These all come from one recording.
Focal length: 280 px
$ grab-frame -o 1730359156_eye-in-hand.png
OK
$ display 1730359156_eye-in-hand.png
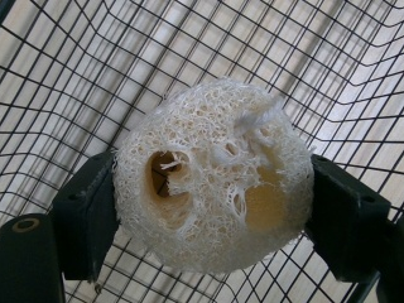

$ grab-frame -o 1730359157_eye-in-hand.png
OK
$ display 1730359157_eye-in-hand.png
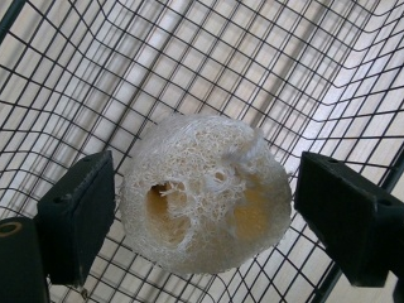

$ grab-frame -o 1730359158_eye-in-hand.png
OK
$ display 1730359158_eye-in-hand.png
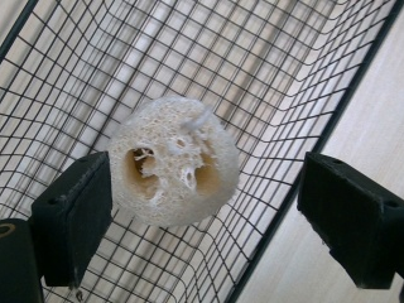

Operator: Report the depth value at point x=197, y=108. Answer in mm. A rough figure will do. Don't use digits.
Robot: One hundred thirteen millimetres.
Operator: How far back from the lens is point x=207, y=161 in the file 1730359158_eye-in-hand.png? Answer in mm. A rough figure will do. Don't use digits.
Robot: One hundred twenty-one millimetres.
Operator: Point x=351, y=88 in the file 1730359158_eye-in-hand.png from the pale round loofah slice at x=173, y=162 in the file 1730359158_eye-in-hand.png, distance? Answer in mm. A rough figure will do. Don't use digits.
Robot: Eighty-seven millimetres.
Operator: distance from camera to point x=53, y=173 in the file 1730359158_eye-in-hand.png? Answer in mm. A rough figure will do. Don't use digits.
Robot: One hundred ninety millimetres.
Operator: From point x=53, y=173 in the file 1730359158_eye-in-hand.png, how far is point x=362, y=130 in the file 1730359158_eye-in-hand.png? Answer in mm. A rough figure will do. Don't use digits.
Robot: Two hundred thirty-two millimetres.
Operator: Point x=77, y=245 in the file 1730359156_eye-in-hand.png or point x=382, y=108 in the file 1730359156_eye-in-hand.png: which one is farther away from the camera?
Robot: Point x=382, y=108 in the file 1730359156_eye-in-hand.png.
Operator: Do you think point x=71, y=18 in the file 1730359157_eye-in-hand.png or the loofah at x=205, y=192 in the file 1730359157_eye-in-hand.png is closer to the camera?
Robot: The loofah at x=205, y=192 in the file 1730359157_eye-in-hand.png.
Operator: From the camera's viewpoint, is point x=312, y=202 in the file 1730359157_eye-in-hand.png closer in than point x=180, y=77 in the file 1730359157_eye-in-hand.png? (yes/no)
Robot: Yes.
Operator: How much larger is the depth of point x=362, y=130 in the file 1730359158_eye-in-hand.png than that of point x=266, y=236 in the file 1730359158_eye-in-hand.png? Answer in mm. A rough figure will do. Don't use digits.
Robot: Ninety millimetres.
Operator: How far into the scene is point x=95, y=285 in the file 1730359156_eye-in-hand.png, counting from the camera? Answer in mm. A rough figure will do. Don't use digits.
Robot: One hundred sixty-two millimetres.
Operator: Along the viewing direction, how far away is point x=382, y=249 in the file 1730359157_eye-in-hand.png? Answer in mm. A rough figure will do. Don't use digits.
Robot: Seventy millimetres.
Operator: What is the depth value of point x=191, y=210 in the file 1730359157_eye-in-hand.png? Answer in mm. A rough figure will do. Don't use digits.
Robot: Ninety-five millimetres.
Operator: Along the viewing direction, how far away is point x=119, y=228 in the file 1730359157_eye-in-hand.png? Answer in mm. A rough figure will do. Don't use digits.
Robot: One hundred seventy-one millimetres.
